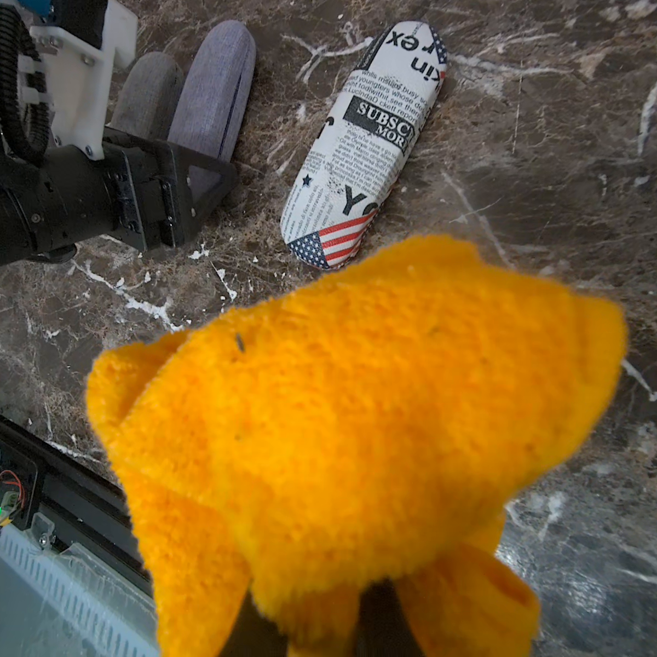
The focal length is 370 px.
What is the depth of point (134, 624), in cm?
32.4
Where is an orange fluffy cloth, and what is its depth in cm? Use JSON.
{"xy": [323, 436], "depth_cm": 6.5}
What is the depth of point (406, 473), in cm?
6.5
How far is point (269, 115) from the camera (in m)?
0.321
